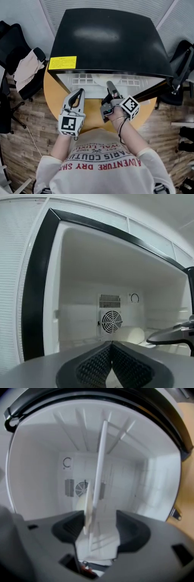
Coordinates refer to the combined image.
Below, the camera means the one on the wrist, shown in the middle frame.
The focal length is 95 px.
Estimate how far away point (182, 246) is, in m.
1.832
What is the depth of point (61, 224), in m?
0.092
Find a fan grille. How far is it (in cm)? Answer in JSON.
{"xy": [109, 322], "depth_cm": 32.2}
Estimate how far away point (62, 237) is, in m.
0.095
